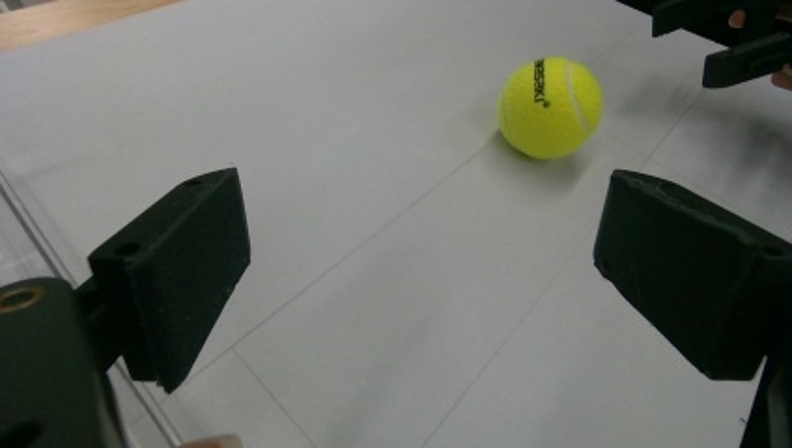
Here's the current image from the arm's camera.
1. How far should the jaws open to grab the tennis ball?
63 millimetres or so.
